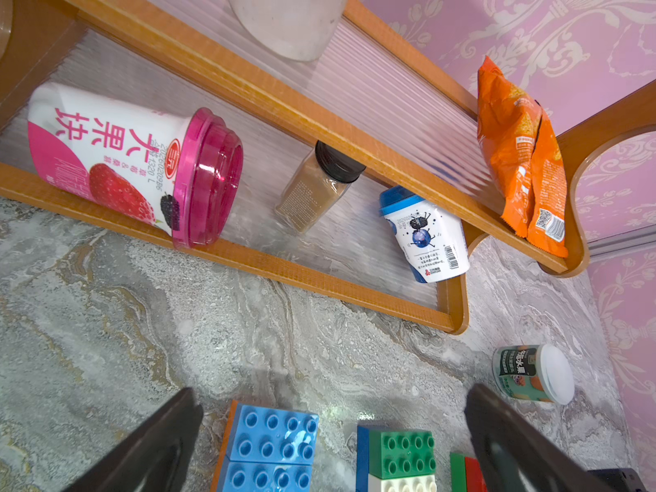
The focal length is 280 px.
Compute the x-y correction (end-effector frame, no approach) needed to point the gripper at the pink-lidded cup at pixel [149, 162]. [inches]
left by 4.6, up by 2.0
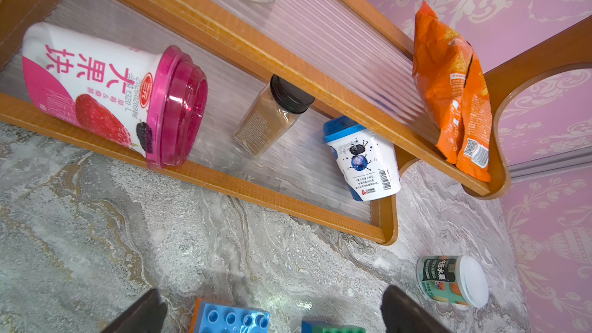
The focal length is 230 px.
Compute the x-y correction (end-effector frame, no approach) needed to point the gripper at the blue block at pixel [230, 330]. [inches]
left by 1.5, down by 4.5
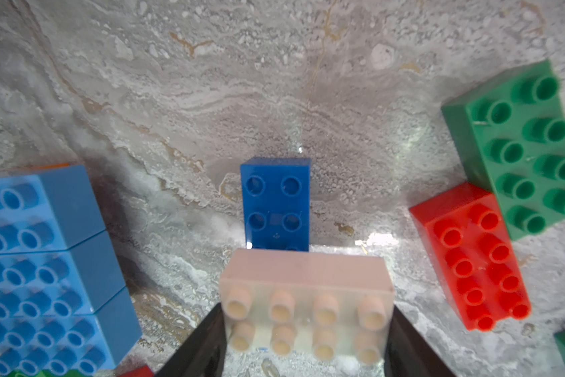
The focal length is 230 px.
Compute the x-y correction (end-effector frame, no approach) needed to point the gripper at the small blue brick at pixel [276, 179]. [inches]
left by 0.5, up by 1.8
